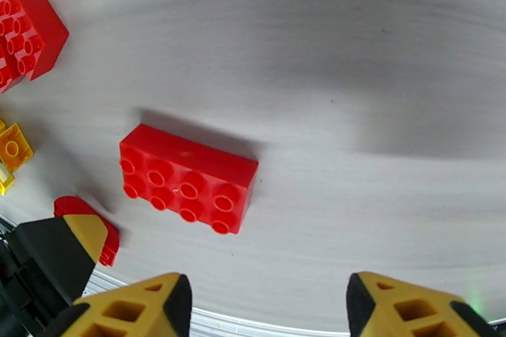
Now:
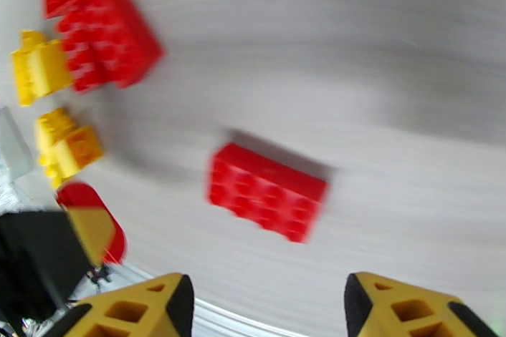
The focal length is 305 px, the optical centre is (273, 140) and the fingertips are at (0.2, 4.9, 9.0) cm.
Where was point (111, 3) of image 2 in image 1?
out of view
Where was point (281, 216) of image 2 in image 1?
[205, 206]
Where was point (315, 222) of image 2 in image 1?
[247, 209]
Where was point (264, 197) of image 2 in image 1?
[184, 186]
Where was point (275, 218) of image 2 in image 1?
[200, 209]
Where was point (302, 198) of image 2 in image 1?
[228, 184]
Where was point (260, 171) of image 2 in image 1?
[176, 155]
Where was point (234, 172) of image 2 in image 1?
[146, 159]
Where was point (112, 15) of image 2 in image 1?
[15, 3]
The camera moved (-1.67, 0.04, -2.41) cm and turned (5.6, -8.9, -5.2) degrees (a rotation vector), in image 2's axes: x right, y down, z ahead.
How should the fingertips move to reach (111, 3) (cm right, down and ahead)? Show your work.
Match in image 1: out of view, so can't triangulate
Depth by eye ≈ 14.4 cm
Right of the camera ≈ -9.6 cm
Down from the camera ≈ -8.1 cm
From the fingertips = (right, down, depth) - fingertips = (-9.6, -8.1, 14.4) - (0.2, 4.9, 9.0) = (-9.8, -13.0, 5.4) cm
Would the fingertips close on that exact spot? no
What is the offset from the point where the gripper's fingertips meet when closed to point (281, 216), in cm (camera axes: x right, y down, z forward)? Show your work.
Match in image 1: (205, 206)
Lens distortion: small
Without the rotation = (205, 206) rotated by (-5.6, 8.9, 5.2) degrees = (245, 232)
Parallax in x = 245 - 281 = -36 px
Pixels from centre = 245 - 273 = -28 px
Depth = (focal length · move right - pixels from centre · move ahead) / parallax = (305 · (-1.67) - (-28) · (-2.41)) / (-36) = (-509.35 - 67.48) / (-36) = -576.83 / (-36) = 16.0 cm
Right of the camera = (x - centre x) · depth / focal length = (281 - 273) · 16.0 / 305 = 0.4 cm
Down from the camera = (y - centre y) · depth / focal length = (216 - 140) · 16.0 / 305 = 4.0 cm
From the fingertips = (right, down, depth) - fingertips = (0.4, 4.0, 16.0) - (0.2, 4.9, 9.0) = (0.2, -0.9, 7.0) cm
Would the fingertips close on that exact spot? no
